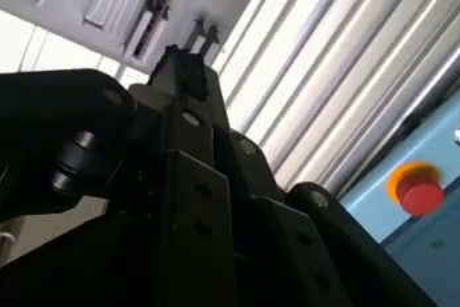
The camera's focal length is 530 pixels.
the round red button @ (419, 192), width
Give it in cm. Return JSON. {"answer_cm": 2.7}
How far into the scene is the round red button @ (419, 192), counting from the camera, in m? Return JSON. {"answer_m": 0.353}
